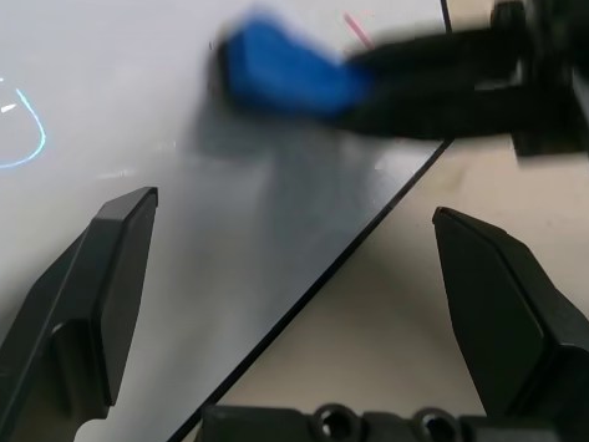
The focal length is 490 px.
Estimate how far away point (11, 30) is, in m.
0.122
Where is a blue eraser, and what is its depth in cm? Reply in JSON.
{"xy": [278, 76], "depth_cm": 17.2}
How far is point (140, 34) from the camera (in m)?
0.147
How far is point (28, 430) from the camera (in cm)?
6.5
